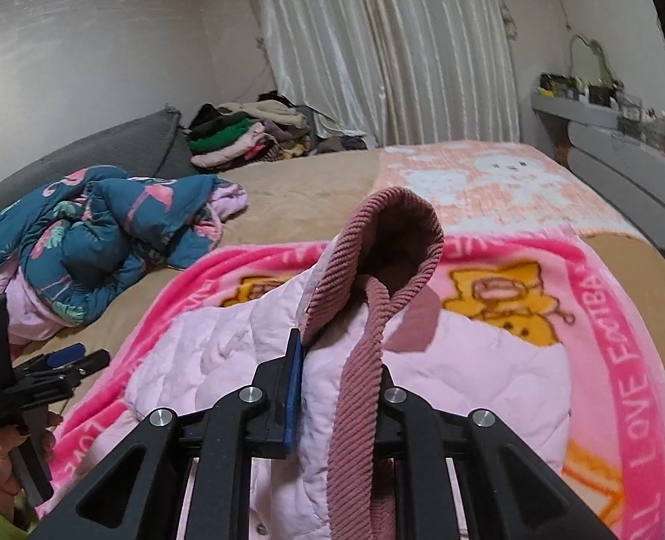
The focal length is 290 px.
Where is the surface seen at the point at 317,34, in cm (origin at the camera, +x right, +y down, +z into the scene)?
(-11.1, -203.0, 192.3)

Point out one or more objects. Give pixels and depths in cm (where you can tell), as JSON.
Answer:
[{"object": "soft pink quilted jacket", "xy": [209, 372]}, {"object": "dusty-pink ribbed collar", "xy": [362, 381]}, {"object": "pale curtain", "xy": [386, 47], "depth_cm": 184.5}]

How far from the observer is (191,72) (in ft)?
6.573

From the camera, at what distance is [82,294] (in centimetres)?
62.1

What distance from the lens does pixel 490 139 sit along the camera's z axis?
210.9cm

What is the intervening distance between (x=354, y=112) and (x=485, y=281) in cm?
235.8

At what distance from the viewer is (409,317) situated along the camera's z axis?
36.3 centimetres

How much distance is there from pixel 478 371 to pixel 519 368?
46mm

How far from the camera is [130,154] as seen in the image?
1.384 meters

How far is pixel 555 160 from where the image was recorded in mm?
1907

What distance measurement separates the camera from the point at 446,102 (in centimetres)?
204.1

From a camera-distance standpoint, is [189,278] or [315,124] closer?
[189,278]

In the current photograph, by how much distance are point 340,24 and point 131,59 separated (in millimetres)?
1711

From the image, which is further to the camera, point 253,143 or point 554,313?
point 253,143

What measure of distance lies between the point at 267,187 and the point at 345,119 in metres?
1.567

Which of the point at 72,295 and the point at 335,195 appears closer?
the point at 72,295

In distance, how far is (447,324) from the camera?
352mm

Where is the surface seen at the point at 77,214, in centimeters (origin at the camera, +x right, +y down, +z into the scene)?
(-84.1, -18.0, 68.2)
